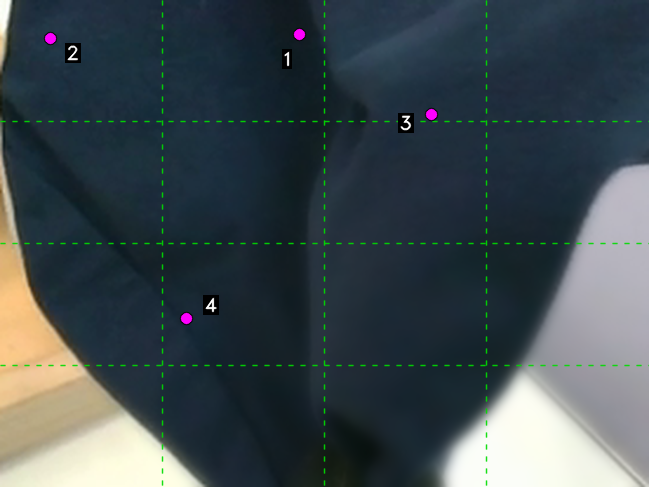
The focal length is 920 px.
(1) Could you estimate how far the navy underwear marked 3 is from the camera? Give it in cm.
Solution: 11.6 cm
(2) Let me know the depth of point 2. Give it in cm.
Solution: 16.1 cm
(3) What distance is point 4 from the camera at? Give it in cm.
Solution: 15.0 cm
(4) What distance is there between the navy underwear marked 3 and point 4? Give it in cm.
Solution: 5.7 cm
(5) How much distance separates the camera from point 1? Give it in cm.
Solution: 14.6 cm
